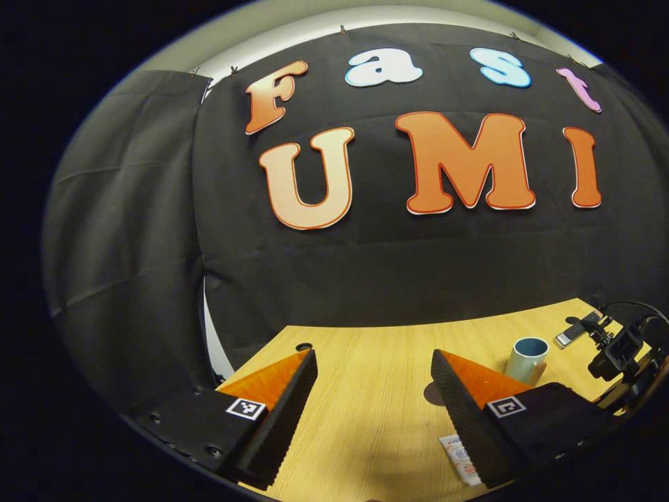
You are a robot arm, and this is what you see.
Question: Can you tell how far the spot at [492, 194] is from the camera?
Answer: The spot at [492, 194] sits about 0.544 m away.

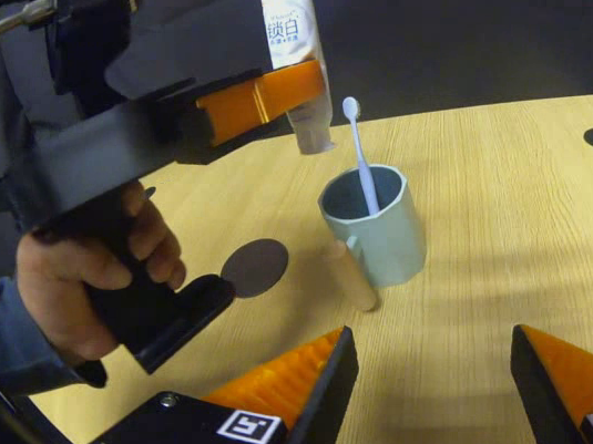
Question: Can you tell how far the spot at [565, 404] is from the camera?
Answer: The spot at [565, 404] sits about 0.069 m away.

